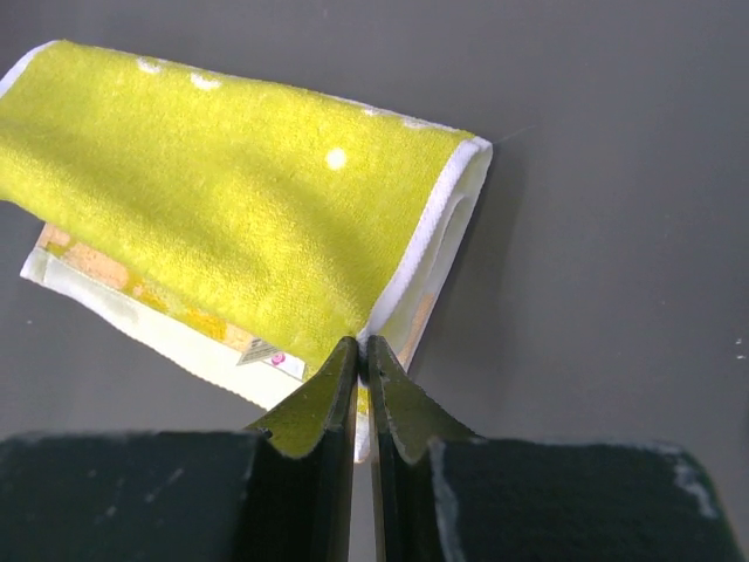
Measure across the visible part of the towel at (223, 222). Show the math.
Actual span ≈ 12.8 cm
Edge pixels: (199, 339), (253, 80)
Apparent span = √((253 − 199)² + (339 − 80)²) = 265 px
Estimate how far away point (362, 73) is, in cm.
22.0
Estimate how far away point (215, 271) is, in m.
0.17
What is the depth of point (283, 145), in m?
0.19
